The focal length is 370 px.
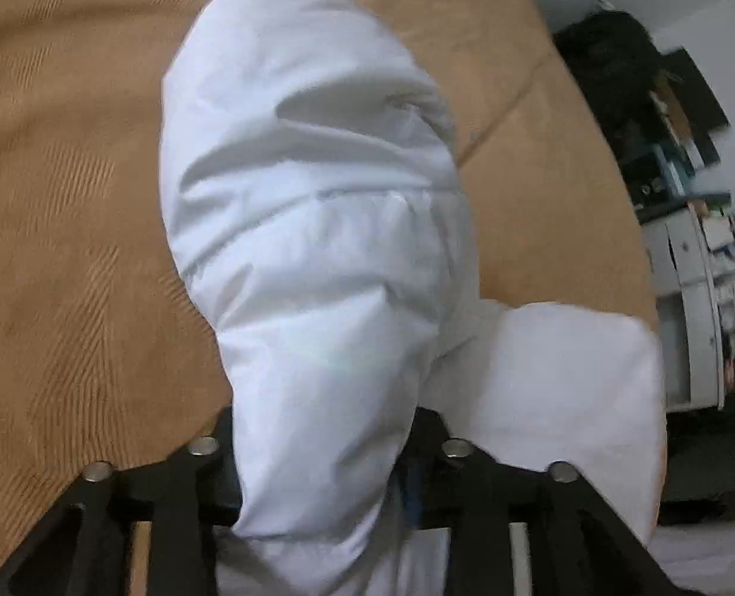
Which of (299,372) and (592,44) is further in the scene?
(592,44)

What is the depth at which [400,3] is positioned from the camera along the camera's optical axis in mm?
282

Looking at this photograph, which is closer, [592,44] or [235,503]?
[235,503]

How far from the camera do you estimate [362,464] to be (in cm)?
7.4

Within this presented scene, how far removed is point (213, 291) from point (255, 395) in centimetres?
2.6

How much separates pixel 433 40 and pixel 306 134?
310 mm

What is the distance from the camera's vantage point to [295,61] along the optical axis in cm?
7.6

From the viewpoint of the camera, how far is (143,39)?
0.147m

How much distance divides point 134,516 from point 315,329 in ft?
0.210

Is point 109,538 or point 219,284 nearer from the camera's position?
point 109,538

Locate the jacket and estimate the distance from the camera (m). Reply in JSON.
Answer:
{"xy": [314, 253], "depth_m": 0.073}

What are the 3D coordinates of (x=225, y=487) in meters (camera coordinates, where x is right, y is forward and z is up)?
(-0.030, 0.069, -0.043)

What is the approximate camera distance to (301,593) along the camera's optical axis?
0.067m

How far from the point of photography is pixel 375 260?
3.02 inches

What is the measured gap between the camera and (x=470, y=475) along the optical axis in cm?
7.2

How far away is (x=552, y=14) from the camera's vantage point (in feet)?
3.981

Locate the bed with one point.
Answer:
[12, 218]

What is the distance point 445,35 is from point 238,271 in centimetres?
37.4

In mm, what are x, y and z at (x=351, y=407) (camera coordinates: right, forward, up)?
(-3, 72, -22)
